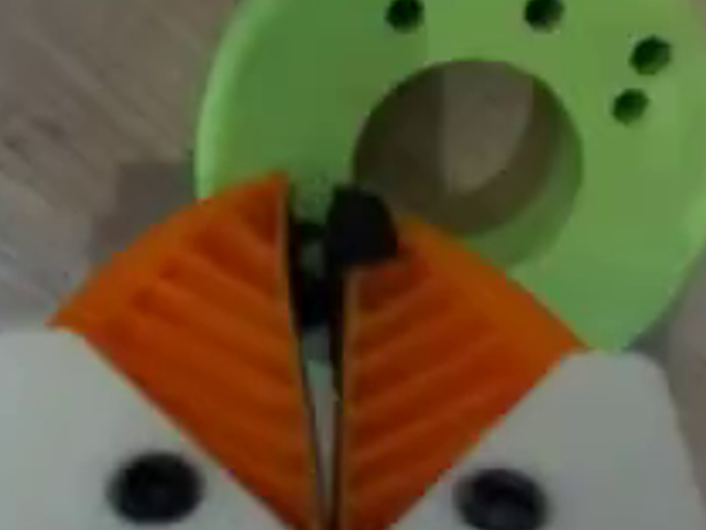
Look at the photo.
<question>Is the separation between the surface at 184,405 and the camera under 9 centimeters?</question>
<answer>no</answer>
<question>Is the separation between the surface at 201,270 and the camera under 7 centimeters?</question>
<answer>no</answer>
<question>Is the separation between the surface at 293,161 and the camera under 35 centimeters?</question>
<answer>yes</answer>
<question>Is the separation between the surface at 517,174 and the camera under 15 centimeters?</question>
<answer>no</answer>
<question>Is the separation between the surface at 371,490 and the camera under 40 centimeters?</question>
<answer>yes</answer>
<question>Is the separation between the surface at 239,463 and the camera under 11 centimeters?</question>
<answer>no</answer>
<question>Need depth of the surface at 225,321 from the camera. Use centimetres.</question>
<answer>17.3</answer>
